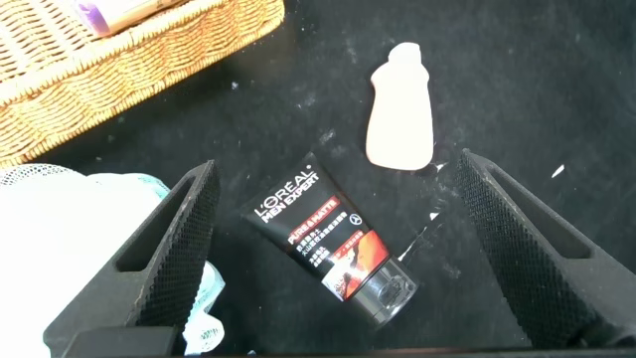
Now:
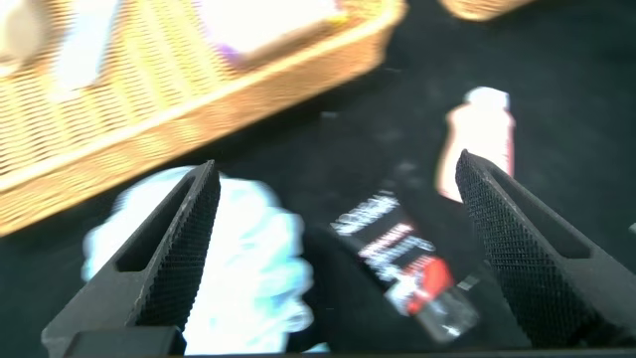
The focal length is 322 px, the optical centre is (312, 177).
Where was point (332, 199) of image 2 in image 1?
[249, 182]
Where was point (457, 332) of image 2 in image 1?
[397, 309]
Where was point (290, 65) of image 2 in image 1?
[171, 23]
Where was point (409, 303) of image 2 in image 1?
[344, 287]
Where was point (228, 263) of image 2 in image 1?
hidden
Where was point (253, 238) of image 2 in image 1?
hidden
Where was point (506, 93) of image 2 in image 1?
[423, 48]
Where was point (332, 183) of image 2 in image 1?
[247, 163]
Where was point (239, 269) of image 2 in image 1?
hidden
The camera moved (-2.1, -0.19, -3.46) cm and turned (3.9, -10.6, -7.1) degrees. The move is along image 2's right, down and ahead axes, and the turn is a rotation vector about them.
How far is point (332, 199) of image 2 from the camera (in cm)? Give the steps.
In image 1: (249, 182)
Lens distortion: small
Without the rotation = (249, 182) rotated by (-3.9, 10.6, 7.1) degrees = (308, 200)
Parallax in x = 308 - 332 = -24 px
Pixels from centre = 308 - 312 = -4 px
Depth = (focal length · move right - pixels from centre · move ahead) / parallax = (322 · (-2.1) - (-4) · (-3.46)) / (-24) = (-676.2 - 13.84) / (-24) = -690.04 / (-24) = 28.8 cm
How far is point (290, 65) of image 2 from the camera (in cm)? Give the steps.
In image 1: (171, 23)
Lens distortion: small
Without the rotation = (171, 23) rotated by (-3.9, 10.6, 7.1) degrees = (257, 45)
Parallax in x = 257 - 290 = -33 px
Pixels from centre = 257 - 312 = -55 px
Depth = (focal length · move right - pixels from centre · move ahead) / parallax = (322 · (-2.1) - (-55) · (-3.46)) / (-33) = (-676.2 - 190.3) / (-33) = -866.5 / (-33) = 26.3 cm
